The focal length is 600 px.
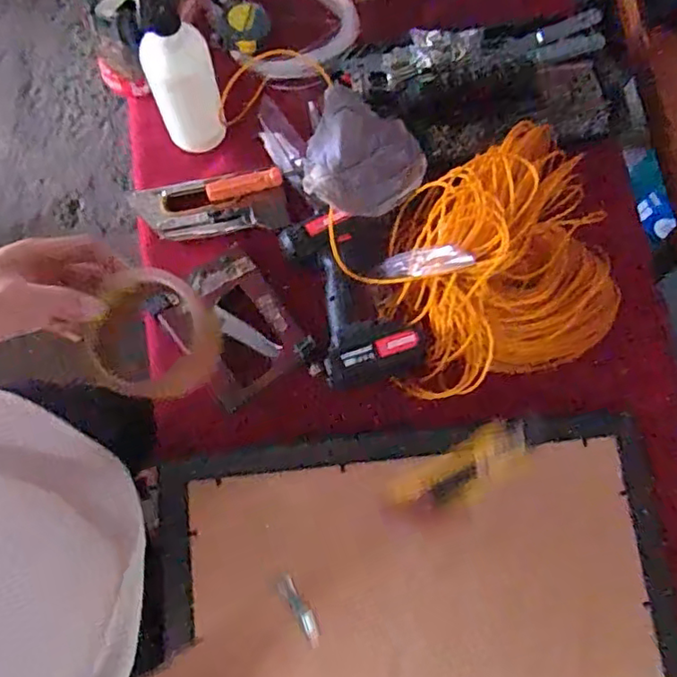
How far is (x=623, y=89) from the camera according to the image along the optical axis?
29.97 inches

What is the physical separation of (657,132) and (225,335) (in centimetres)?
60.2

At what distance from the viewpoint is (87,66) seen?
1.555 metres

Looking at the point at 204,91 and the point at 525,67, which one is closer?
the point at 204,91

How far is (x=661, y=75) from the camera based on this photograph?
75.8cm

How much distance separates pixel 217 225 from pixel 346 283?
0.553ft

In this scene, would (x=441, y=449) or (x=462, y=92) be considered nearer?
(x=441, y=449)

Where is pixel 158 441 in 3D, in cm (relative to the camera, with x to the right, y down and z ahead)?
(-19.2, 10.9, 63.4)

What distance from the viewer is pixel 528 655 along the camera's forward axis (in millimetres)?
602

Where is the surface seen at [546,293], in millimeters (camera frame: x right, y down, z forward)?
(222, -48, 638)

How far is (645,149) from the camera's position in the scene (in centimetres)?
76.7

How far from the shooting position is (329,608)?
24.30 inches

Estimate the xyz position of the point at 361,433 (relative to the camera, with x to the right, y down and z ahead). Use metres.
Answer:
(0.025, 0.102, 0.642)

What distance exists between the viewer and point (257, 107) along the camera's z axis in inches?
28.89

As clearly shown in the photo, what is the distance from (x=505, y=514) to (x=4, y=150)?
1.580 metres

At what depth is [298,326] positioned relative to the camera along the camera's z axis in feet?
2.152

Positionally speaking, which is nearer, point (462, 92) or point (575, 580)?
point (575, 580)

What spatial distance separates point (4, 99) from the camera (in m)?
1.590

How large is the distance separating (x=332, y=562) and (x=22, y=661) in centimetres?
36.7

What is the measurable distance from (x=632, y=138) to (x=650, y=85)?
6.8 cm

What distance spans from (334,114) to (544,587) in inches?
21.77
